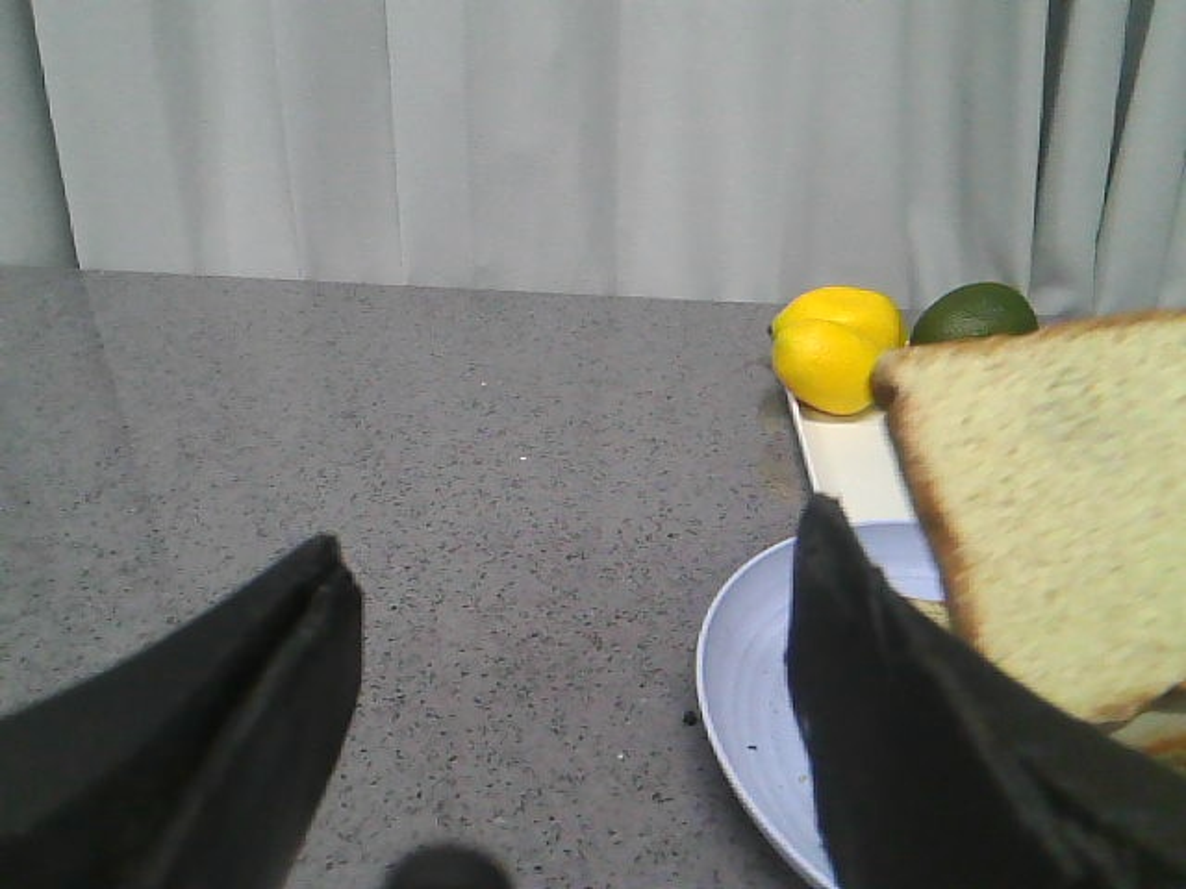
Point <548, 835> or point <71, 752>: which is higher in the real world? point <71, 752>
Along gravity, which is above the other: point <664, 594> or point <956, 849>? point <956, 849>
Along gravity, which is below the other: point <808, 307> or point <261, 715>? point <808, 307>
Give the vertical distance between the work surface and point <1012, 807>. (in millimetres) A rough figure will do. 221
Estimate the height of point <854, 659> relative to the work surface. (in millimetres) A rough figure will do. 212
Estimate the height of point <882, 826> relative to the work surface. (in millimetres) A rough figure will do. 201
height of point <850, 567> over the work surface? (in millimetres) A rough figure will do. 218
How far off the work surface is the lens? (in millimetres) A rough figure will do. 282
